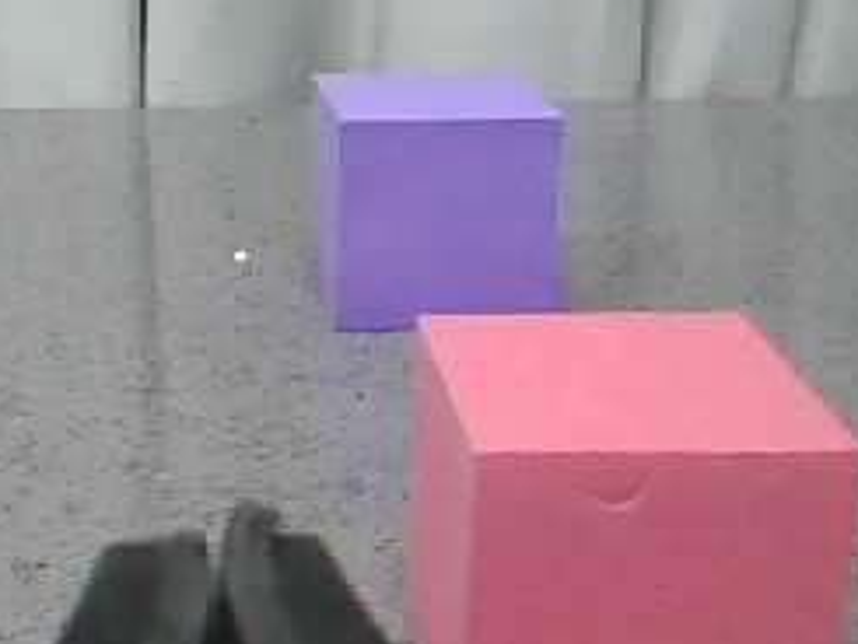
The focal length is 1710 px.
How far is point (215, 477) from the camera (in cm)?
38.6
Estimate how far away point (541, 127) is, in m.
0.455
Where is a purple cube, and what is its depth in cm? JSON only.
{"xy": [436, 166], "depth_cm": 45.7}
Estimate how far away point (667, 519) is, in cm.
26.1
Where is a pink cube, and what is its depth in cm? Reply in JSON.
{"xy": [632, 481], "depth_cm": 25.9}
